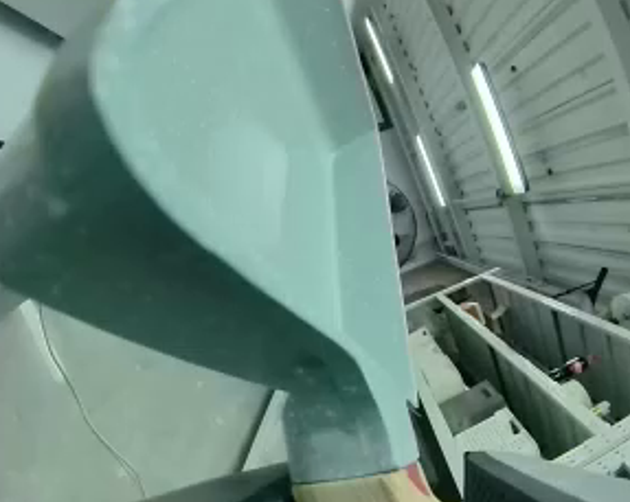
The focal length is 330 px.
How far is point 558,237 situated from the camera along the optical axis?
2678 millimetres

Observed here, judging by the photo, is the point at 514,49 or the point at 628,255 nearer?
the point at 628,255

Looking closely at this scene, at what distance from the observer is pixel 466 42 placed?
120.55 inches

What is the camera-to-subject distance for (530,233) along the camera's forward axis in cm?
315.4

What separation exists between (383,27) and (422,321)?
4.30m

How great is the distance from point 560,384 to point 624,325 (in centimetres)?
58.2

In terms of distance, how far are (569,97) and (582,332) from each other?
183.2cm

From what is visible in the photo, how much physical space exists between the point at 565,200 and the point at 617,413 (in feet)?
6.71

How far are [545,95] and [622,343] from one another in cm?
218.9

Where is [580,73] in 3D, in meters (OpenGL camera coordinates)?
(1.734, 1.322, -1.725)

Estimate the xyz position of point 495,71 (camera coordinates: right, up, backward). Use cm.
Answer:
(163.9, 181.7, -275.8)

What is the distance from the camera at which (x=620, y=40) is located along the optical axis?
1.21 metres

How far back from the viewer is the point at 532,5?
1882mm

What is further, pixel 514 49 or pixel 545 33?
pixel 514 49

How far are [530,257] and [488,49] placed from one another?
88.29 inches

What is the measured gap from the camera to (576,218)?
2311 mm

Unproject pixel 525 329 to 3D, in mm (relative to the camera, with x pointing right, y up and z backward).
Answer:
(1345, -493, -1806)

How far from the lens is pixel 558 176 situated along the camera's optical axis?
7.765 feet

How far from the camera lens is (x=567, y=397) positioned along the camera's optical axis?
842 millimetres

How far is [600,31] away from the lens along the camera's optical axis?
1.28 m
